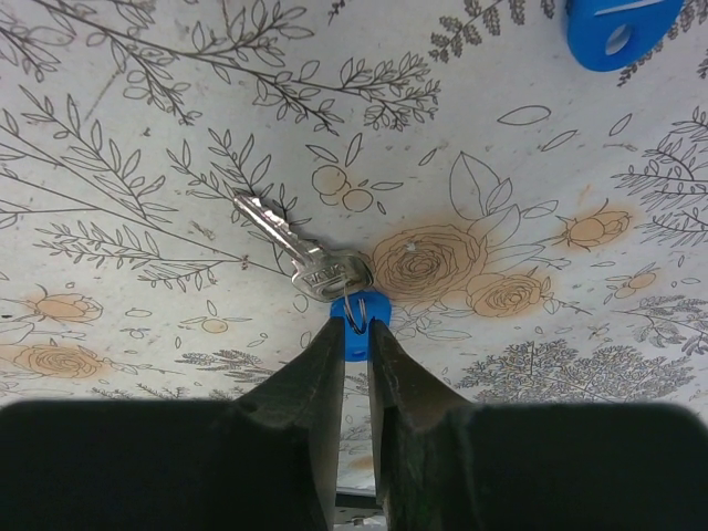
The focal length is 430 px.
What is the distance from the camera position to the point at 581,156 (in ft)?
0.371

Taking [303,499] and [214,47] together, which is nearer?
[303,499]

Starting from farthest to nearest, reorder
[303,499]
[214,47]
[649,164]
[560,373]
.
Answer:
[560,373]
[649,164]
[214,47]
[303,499]

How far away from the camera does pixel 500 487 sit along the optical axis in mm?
30

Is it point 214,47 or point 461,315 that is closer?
point 214,47

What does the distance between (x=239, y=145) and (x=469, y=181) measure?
0.196 ft

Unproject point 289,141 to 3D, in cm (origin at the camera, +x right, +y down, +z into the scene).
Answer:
(-1.6, -3.0, 10.0)

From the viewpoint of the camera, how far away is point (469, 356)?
196 mm

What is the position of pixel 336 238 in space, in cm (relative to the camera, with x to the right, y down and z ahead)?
(-0.6, -0.9, 12.8)

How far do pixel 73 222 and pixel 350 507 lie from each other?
0.364 m

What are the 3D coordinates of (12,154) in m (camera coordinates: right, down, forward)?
(-0.077, -0.026, 0.095)

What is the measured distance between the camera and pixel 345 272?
0.454 ft

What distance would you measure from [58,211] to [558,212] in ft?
0.452

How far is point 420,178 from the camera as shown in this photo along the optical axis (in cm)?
11.3

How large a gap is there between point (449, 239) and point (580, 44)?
6.2cm

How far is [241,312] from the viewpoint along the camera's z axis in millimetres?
152

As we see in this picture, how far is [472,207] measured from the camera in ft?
0.405

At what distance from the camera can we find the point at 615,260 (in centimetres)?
15.1

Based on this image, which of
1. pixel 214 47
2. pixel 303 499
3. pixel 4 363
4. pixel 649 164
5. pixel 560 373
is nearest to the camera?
pixel 303 499

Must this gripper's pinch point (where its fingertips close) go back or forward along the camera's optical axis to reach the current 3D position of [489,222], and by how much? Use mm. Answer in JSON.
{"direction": "back", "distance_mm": 20}

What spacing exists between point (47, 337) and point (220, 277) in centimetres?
7.2

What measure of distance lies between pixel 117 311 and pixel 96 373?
4.9 centimetres

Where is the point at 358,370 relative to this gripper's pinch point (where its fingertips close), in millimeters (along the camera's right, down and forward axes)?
(1, 26, 46)

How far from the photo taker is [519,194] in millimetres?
121

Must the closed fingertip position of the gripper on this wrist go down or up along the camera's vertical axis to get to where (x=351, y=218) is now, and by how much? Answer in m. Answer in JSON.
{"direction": "up", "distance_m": 0.033}

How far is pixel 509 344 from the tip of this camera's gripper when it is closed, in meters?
0.081

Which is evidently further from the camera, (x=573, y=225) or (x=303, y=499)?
(x=573, y=225)
